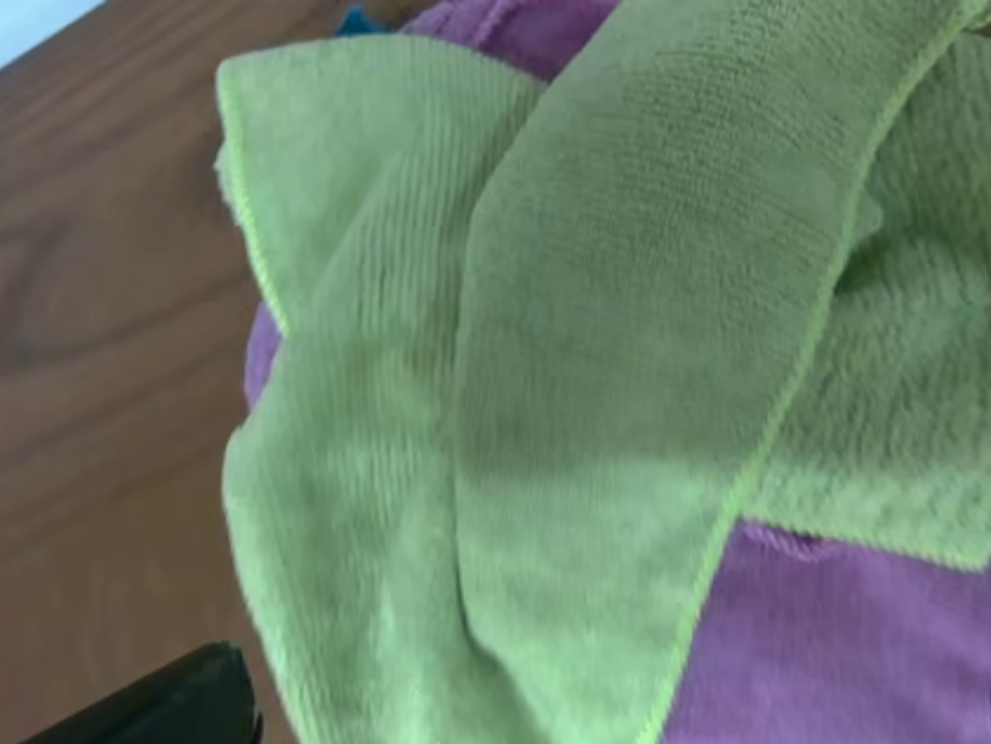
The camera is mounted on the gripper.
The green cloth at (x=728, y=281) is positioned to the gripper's right.
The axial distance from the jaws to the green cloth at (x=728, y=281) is 7 centimeters.
